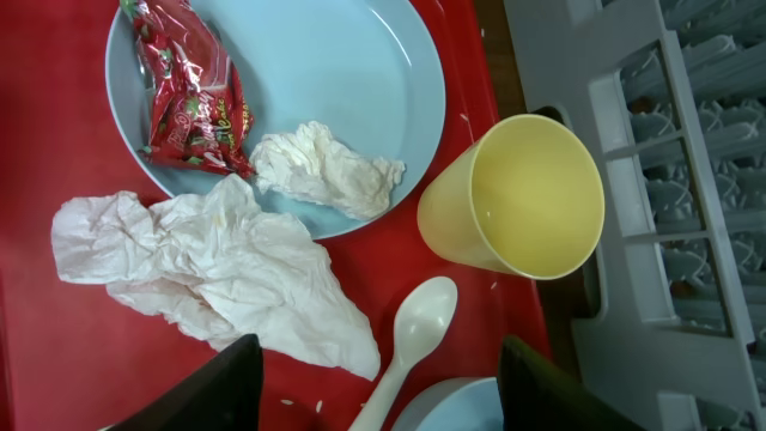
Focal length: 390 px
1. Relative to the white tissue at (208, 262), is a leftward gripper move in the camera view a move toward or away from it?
Toward.
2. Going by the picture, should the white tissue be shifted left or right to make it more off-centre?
Left.
